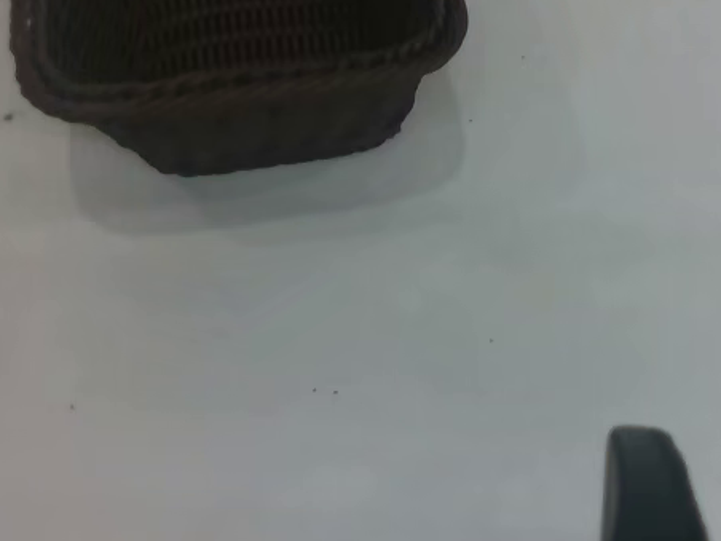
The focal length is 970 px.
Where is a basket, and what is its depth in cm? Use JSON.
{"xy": [235, 16], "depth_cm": 55.7}
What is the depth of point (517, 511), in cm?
43.1
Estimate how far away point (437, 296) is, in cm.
48.4
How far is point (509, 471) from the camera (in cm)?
44.1
